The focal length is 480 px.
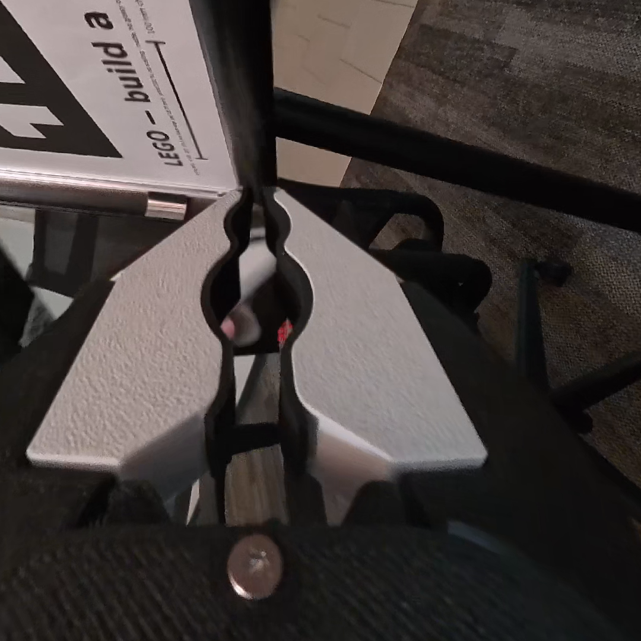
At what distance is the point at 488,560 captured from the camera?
59 mm

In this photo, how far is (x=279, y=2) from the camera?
3.652 metres

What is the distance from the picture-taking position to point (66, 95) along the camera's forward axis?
0.446 feet

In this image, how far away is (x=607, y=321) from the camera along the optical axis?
1076 millimetres

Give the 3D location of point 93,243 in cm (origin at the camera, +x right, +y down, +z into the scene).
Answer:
(-42.3, -14.8, 81.8)

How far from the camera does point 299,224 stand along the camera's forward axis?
4.32 inches

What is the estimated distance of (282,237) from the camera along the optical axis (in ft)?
0.350

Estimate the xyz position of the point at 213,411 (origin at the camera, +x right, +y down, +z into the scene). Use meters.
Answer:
(-0.017, 0.012, 0.072)

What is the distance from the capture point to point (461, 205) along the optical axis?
1470mm

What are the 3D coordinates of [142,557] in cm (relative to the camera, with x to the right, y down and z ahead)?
(-1.9, 2.4, 5.4)

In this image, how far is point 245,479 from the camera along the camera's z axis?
9.469ft

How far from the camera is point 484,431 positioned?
0.075m
